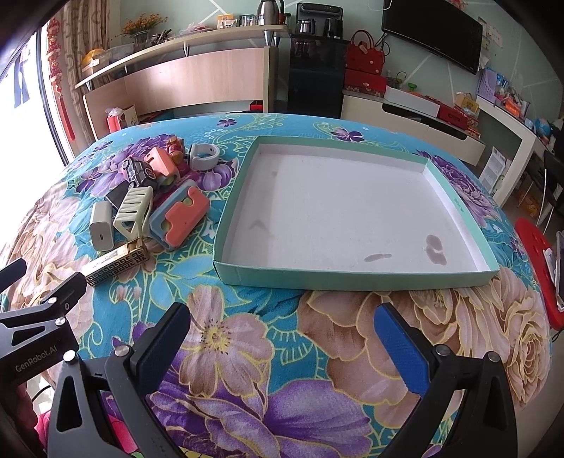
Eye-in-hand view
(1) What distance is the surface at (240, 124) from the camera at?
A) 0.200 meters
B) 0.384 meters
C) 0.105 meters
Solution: B) 0.384 meters
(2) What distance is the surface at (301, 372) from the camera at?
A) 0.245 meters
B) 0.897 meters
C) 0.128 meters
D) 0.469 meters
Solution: C) 0.128 meters
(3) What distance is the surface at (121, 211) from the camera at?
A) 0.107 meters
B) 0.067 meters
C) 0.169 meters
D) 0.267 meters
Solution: C) 0.169 meters
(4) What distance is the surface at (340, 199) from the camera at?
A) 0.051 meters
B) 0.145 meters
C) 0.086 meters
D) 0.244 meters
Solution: D) 0.244 meters
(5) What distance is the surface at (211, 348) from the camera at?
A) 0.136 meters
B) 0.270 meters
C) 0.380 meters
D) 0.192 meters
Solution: A) 0.136 meters
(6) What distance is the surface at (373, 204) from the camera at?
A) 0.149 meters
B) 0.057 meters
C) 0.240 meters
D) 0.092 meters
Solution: C) 0.240 meters
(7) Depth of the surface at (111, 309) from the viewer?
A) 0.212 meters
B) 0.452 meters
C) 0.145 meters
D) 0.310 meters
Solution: C) 0.145 meters
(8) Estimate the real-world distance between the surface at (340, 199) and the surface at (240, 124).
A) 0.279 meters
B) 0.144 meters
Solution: A) 0.279 meters
